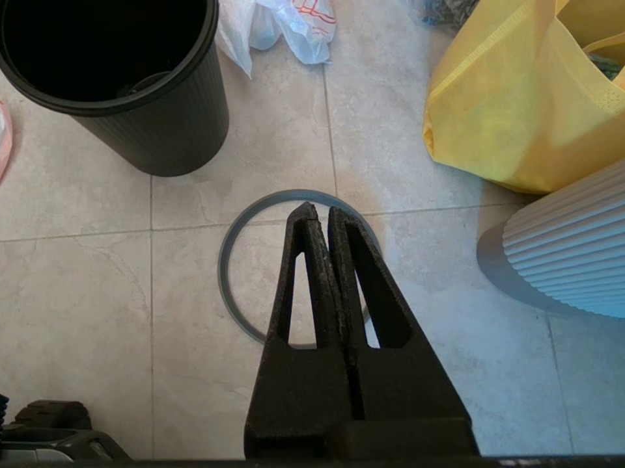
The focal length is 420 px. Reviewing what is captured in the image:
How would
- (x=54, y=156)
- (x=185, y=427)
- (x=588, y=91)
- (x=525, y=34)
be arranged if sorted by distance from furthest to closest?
1. (x=54, y=156)
2. (x=185, y=427)
3. (x=525, y=34)
4. (x=588, y=91)

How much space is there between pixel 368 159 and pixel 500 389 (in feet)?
1.346

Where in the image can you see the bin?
(115, 71)

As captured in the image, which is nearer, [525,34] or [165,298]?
[525,34]

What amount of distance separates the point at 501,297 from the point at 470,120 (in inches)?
10.97

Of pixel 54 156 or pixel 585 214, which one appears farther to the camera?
pixel 54 156

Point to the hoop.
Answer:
(221, 270)

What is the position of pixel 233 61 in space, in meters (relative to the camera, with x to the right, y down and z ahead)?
(-0.142, -0.307, 0.734)

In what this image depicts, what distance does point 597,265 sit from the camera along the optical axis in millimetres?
441

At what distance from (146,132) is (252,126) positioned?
235 mm

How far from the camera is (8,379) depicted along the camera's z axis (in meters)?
0.608

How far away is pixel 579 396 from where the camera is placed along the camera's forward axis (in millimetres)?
637

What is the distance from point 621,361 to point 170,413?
27.26 inches

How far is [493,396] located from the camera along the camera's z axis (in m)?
0.632

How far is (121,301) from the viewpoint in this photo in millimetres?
639

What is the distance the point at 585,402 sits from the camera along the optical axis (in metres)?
0.636

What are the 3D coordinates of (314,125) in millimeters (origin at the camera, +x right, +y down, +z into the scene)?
(1, -186, 713)

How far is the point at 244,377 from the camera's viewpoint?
0.624 metres

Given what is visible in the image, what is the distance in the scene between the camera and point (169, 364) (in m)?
0.622
